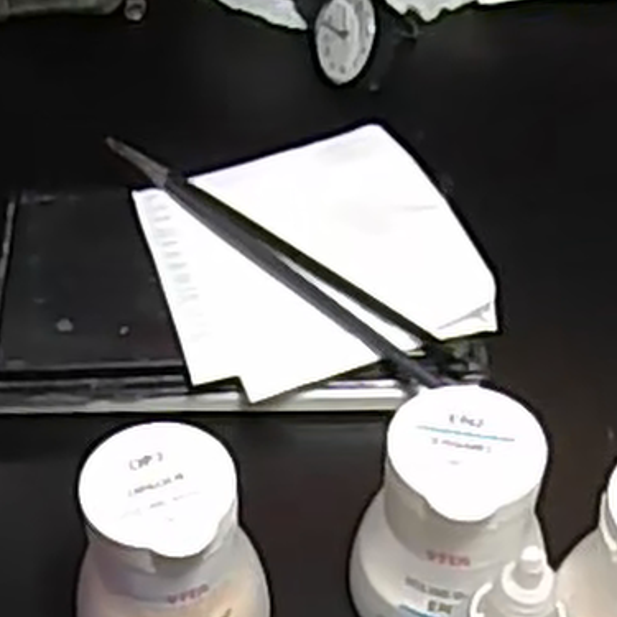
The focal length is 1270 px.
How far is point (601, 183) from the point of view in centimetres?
47.9

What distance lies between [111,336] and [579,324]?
0.15 meters

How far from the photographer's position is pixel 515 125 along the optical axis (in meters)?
0.50

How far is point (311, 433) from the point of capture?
0.39m

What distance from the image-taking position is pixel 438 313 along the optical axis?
1.260 ft

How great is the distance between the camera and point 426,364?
0.38 m

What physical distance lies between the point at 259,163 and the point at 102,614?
18.2 centimetres

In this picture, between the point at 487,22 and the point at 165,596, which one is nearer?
the point at 165,596

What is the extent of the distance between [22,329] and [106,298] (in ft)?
0.09

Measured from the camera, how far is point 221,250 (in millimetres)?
407

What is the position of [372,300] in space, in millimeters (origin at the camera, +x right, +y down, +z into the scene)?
(19, -2, 389)

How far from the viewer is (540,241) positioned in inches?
17.77

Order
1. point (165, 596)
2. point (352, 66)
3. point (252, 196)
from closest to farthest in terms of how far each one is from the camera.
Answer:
point (165, 596) → point (252, 196) → point (352, 66)

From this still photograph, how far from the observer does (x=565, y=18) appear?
552 mm

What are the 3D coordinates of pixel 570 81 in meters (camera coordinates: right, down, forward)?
(0.104, -0.090, 0.525)

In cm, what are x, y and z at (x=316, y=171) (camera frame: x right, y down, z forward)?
(0.2, -4.6, 43.3)

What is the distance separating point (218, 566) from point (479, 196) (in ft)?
0.68

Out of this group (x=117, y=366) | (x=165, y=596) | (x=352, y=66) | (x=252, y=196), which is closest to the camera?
(x=165, y=596)

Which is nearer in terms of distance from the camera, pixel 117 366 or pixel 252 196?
pixel 117 366

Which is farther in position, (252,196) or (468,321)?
(252,196)

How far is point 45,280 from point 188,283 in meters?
0.05

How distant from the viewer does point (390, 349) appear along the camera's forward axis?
0.38 m

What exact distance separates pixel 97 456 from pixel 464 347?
13.1 cm
